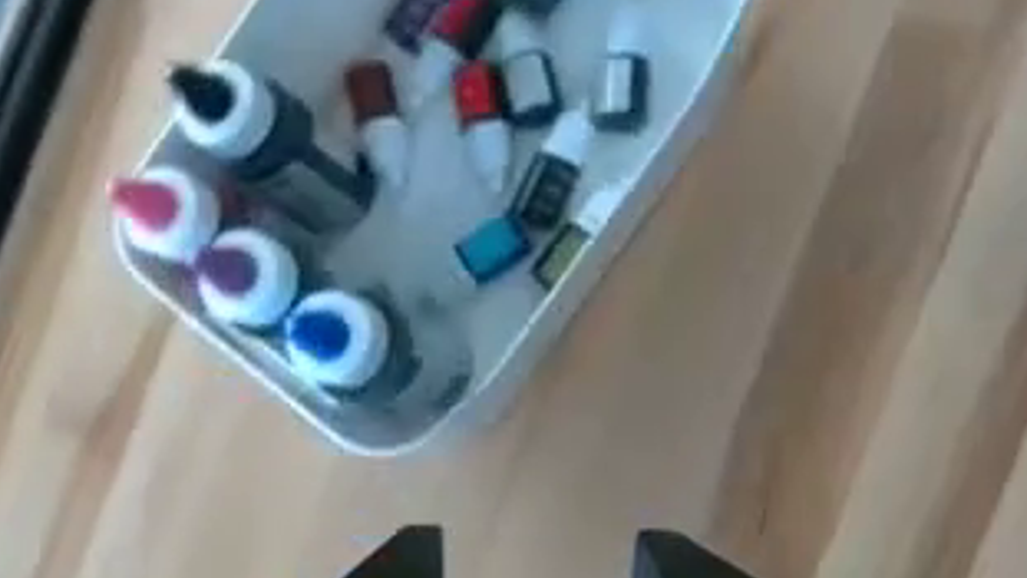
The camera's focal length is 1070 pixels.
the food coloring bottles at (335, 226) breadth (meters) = 0.032
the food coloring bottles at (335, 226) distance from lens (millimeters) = 412
